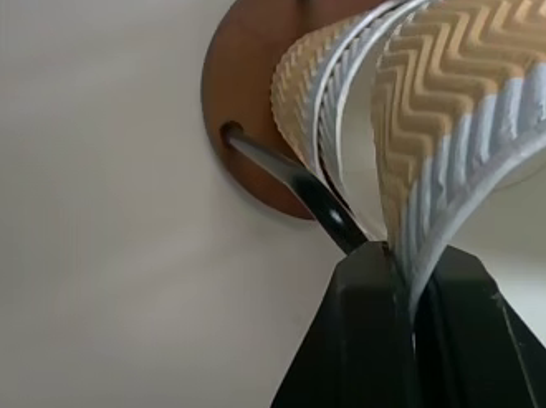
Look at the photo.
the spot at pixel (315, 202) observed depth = 149 mm.
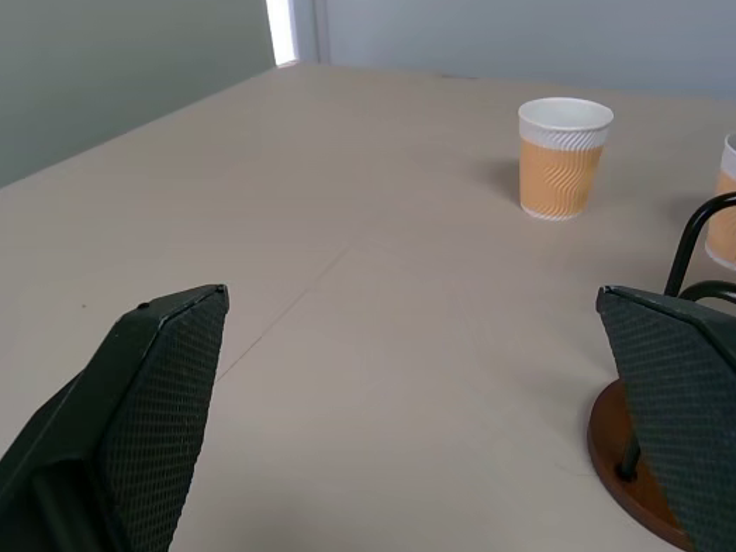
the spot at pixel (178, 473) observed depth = 79 mm.
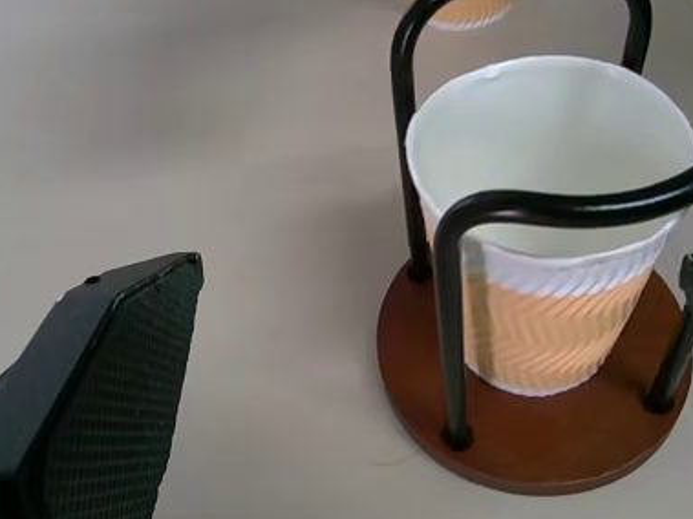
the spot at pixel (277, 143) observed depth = 331 mm.
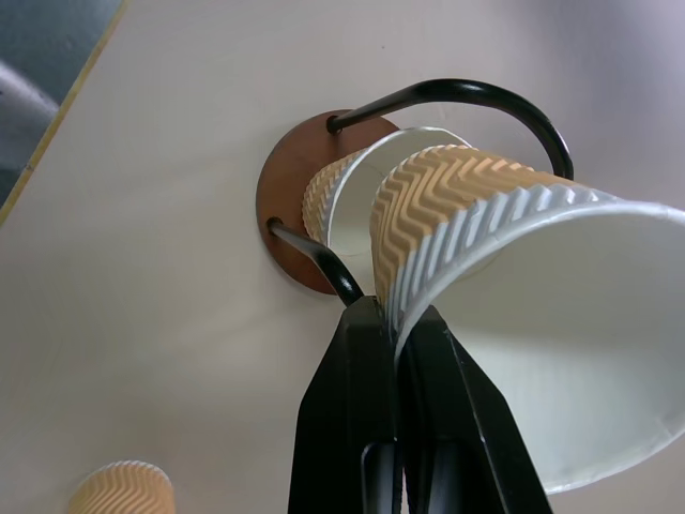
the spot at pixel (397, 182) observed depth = 106 mm.
